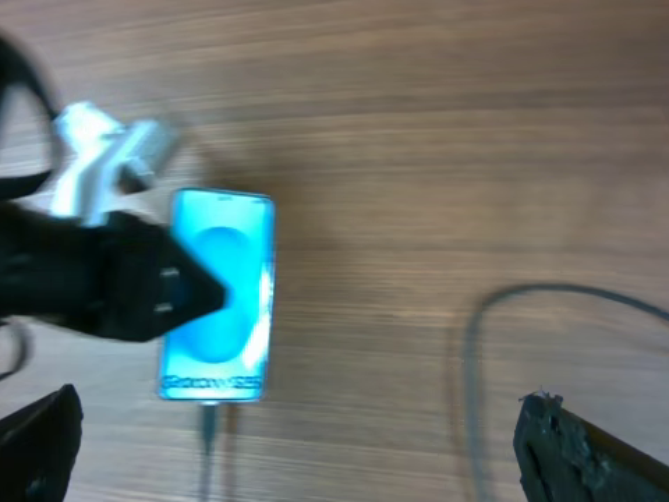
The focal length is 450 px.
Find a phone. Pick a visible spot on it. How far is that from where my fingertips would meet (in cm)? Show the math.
Where the fingertips would meet: at (298, 416), depth ≈ 9.5 cm
Phone: at (215, 349), depth ≈ 30.8 cm
Ahead = object depth - fingertip depth = 30.8 - 9.5 = 21.3 cm
Right of the fingertips ≈ -5.7 cm
Down from the fingertips ≈ 3.3 cm
Distance = √(ahead² + right² + down²) = √(21.3² + (-5.7)² + 3.3²) = 22.3 cm
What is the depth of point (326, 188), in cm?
33.2
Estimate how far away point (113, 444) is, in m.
0.34
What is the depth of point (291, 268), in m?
0.33
